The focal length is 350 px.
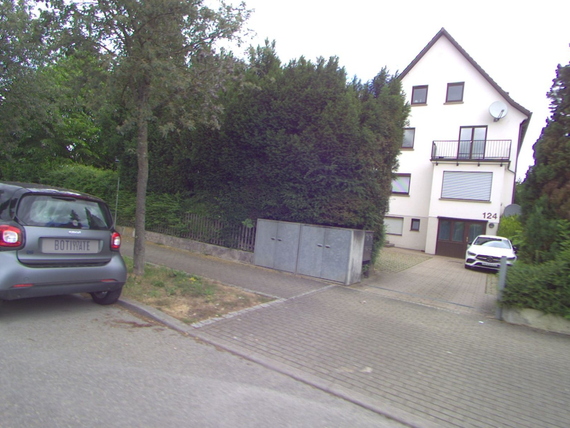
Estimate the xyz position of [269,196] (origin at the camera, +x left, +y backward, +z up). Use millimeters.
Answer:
(419, -9433, 446)

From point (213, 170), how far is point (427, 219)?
15.3m

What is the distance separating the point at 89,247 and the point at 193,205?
21.1 ft

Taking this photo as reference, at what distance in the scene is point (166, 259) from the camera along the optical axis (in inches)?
362

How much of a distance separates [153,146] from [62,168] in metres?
7.20

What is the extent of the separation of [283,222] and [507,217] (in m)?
14.6

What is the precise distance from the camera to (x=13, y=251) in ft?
13.4

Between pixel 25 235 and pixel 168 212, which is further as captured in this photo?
pixel 168 212

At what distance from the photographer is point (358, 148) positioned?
8764mm

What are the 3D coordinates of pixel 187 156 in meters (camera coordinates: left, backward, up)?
(2.85, -10.46, 1.60)

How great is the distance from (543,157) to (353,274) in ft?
15.3

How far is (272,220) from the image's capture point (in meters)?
9.53

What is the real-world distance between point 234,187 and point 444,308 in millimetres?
6181

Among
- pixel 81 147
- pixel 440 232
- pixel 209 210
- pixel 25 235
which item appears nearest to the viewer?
pixel 25 235

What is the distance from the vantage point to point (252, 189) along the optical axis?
9809 millimetres

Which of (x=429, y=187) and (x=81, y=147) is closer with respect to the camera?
(x=81, y=147)

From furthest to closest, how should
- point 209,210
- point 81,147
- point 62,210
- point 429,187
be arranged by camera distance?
point 429,187
point 81,147
point 209,210
point 62,210

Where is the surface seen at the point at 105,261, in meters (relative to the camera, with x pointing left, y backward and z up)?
(2.44, -4.90, -0.63)

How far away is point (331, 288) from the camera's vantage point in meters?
7.65

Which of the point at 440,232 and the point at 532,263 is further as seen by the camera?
the point at 440,232

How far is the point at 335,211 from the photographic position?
344 inches

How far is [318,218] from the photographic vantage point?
29.2 ft

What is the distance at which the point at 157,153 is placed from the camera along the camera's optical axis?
37.4 ft
